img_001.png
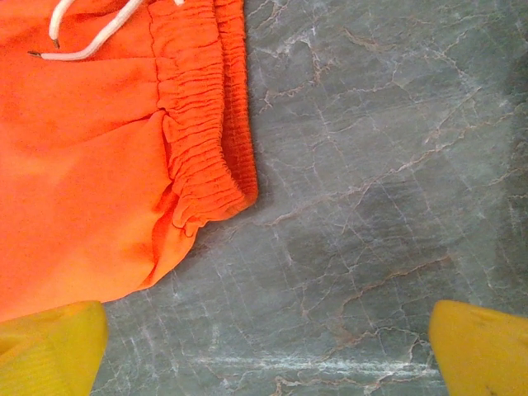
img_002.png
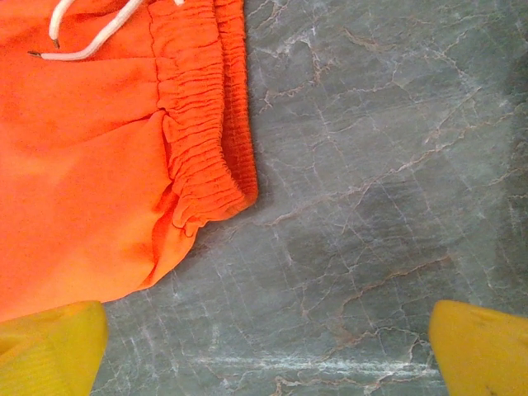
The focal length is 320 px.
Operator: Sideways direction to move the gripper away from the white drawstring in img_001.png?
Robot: Right.
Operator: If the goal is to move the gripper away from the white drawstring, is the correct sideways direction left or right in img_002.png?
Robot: Right.
